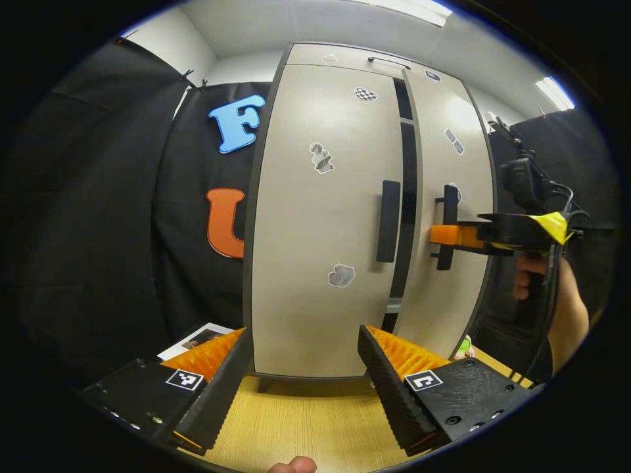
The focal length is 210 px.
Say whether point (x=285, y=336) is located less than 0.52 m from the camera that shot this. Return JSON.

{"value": true}

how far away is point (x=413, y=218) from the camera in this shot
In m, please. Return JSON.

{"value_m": 0.322}

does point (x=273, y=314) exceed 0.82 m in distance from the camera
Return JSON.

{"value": false}

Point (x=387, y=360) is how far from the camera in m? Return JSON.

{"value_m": 0.090}

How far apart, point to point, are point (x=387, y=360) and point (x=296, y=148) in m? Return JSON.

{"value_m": 0.326}

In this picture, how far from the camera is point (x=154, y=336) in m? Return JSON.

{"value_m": 0.569}

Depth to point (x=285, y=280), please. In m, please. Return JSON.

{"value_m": 0.327}

